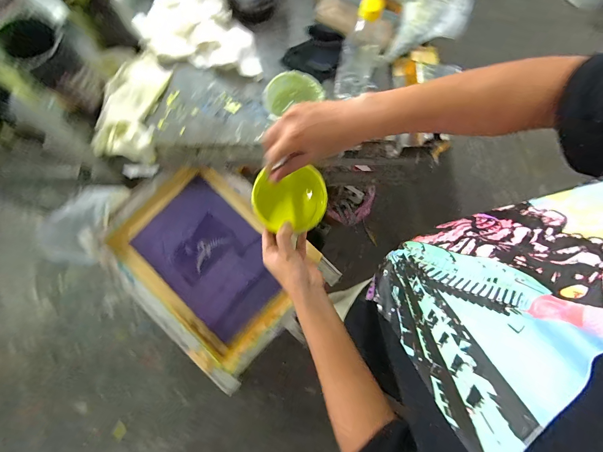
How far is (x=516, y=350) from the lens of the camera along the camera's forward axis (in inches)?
8.28

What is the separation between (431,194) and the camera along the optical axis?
4.569 ft

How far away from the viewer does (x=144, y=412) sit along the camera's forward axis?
140.9cm

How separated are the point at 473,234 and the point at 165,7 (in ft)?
2.592

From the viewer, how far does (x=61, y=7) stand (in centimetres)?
61.1

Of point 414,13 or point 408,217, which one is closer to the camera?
point 414,13

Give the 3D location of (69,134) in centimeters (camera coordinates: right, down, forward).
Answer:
(-42.8, -16.8, 53.7)

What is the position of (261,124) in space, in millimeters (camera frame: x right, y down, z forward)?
(-87, -223, 641)

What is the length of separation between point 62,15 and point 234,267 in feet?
2.145

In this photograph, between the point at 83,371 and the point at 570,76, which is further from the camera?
the point at 83,371

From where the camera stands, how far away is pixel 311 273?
45.6 centimetres

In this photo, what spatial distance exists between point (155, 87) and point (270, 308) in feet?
1.839

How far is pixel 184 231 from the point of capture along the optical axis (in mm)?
738

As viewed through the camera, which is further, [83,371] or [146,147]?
[83,371]

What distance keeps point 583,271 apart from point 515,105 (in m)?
0.210

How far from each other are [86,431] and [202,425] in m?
0.517

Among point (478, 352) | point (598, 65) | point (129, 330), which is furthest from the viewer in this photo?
point (129, 330)

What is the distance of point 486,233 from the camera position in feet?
1.121

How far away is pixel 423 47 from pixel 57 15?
787mm

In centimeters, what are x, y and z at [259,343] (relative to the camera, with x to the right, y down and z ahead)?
(-9.7, 27.5, 67.9)

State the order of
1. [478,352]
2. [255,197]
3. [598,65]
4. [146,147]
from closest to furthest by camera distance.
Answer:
[478,352]
[598,65]
[255,197]
[146,147]

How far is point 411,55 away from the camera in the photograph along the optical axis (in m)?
0.671

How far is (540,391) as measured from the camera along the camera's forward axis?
183 mm
